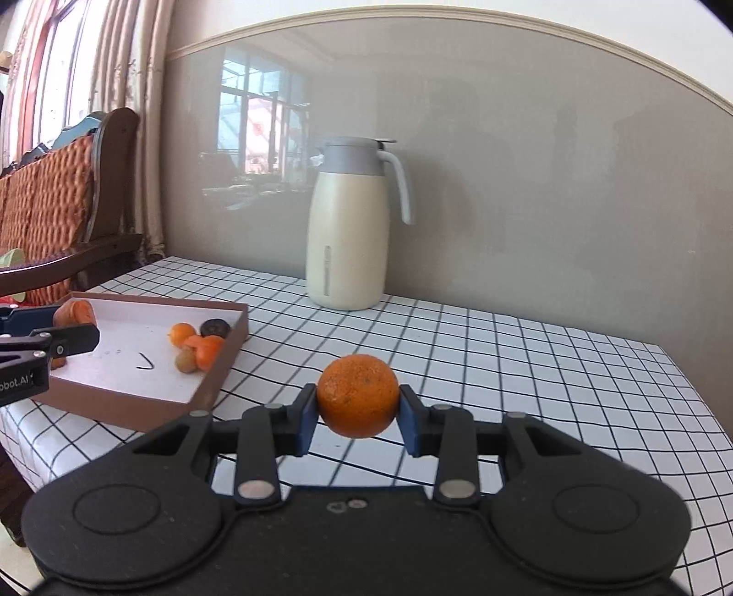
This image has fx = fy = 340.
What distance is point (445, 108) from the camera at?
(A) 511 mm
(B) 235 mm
(A)
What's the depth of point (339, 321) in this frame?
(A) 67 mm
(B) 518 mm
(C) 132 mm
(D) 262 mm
(B)
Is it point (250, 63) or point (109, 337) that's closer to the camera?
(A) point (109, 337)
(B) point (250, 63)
(A)
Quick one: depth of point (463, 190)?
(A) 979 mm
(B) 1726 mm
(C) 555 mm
(C)
